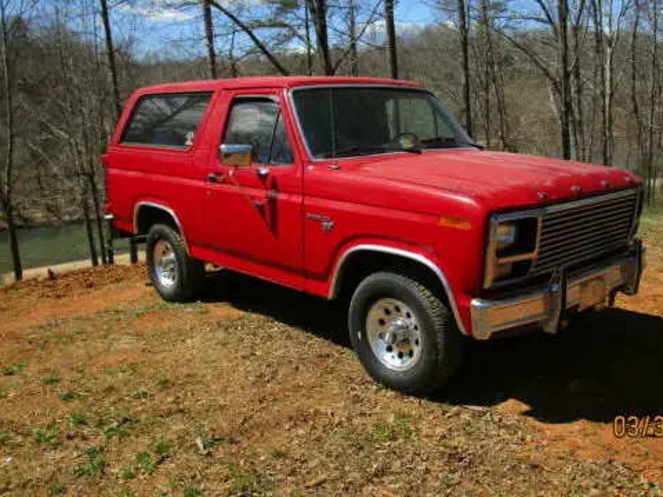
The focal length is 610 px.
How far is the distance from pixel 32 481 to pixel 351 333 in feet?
6.65

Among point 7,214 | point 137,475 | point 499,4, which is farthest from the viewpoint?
point 499,4

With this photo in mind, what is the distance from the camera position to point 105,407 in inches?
157

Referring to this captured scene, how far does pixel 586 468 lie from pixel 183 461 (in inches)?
83.1

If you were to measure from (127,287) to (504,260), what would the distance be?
17.0ft

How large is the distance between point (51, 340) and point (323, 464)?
319 centimetres

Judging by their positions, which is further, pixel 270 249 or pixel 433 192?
pixel 270 249

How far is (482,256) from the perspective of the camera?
10.9ft

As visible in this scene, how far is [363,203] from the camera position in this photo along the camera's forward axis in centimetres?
390

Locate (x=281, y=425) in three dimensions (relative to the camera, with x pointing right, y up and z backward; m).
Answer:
(-0.30, -1.06, -3.68)

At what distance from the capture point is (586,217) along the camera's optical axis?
3850mm

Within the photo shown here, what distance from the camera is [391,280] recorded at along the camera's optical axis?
149 inches

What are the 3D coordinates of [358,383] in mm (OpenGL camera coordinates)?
(186, -922, -4187)

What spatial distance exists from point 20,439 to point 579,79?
19665mm

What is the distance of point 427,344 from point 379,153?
5.24ft

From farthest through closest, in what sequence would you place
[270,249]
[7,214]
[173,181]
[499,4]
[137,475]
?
[499,4], [7,214], [173,181], [270,249], [137,475]

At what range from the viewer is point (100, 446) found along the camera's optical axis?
11.6ft

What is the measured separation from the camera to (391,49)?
13537 mm

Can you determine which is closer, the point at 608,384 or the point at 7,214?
the point at 608,384

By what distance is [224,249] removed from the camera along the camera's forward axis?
5.26 meters

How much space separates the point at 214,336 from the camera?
5178mm

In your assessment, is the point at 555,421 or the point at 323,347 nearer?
the point at 555,421

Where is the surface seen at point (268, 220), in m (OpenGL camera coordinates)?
(-0.47, 0.21, -4.66)
